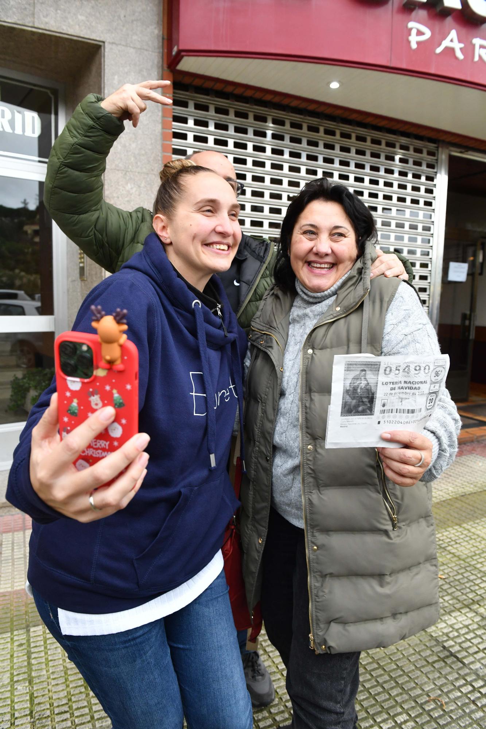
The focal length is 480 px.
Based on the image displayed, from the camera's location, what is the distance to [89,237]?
2.20 meters

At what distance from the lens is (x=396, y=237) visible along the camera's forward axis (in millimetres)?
5777

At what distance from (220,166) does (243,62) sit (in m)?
2.50

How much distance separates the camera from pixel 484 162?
6422 millimetres

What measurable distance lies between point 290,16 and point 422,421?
393 centimetres

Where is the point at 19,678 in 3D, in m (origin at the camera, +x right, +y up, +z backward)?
(-1.11, -1.56, -2.37)

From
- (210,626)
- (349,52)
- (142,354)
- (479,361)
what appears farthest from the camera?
(479,361)

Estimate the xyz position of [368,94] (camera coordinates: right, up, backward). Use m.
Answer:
(1.24, 2.66, -4.72)

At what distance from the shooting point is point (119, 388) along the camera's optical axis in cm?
82

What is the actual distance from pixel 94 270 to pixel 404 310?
316cm

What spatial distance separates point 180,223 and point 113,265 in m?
0.97

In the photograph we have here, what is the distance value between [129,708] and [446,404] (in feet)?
4.31

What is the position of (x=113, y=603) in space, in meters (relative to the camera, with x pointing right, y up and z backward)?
(-0.36, -0.66, -1.32)

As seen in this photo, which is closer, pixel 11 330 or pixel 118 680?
pixel 118 680

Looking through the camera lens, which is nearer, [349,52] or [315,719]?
[315,719]

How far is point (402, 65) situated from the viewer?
4.20 meters

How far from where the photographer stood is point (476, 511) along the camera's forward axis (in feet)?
14.3

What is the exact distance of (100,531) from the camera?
4.22ft

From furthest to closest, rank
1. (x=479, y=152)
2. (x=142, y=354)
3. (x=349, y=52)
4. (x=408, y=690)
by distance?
(x=479, y=152) > (x=349, y=52) > (x=408, y=690) > (x=142, y=354)

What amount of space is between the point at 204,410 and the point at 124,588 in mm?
530

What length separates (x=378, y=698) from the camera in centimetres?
232

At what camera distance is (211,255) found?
1.53 m

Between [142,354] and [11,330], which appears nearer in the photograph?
[142,354]
